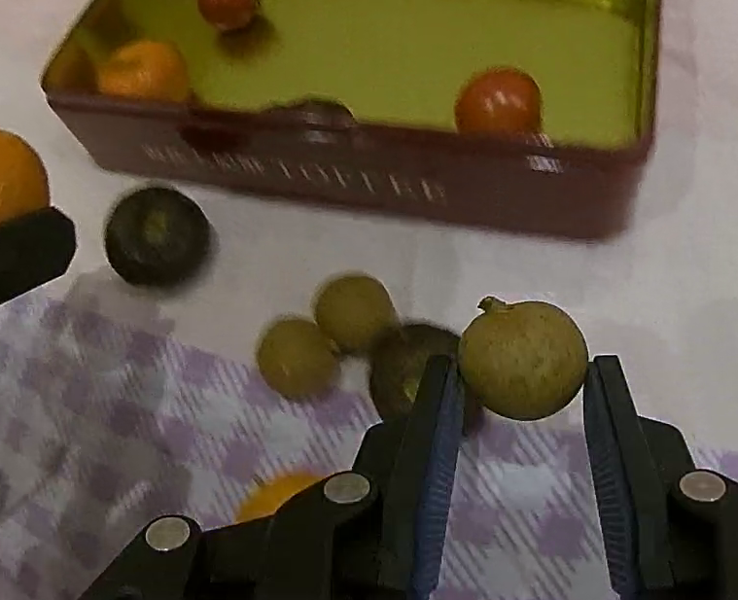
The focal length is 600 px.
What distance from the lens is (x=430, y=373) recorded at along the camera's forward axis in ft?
0.374

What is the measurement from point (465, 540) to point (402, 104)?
161 millimetres

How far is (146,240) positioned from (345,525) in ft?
0.497

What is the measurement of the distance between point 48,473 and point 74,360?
0.046 metres

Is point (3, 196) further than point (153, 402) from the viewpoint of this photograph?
No

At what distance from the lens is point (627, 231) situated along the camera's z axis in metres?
0.188

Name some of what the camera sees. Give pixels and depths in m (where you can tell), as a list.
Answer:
- tan longan (525, 361): 0.109 m
- open tin (369, 183): 0.194 m
- orange fruit (277, 495)

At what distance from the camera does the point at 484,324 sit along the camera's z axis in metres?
0.115

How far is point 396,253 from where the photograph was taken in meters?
0.204

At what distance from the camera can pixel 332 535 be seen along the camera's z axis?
0.077 metres

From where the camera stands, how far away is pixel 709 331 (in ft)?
0.558

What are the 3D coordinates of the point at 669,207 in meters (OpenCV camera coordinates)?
(0.104, -0.031, 0.188)

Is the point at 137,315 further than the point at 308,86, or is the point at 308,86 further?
the point at 308,86

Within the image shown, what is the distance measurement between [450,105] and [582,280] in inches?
3.45

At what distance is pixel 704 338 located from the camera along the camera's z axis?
170 millimetres

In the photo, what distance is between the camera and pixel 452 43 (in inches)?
9.25

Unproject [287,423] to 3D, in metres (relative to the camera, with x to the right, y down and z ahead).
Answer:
(-0.027, 0.040, 0.192)

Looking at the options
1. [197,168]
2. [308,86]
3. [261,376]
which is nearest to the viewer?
[261,376]
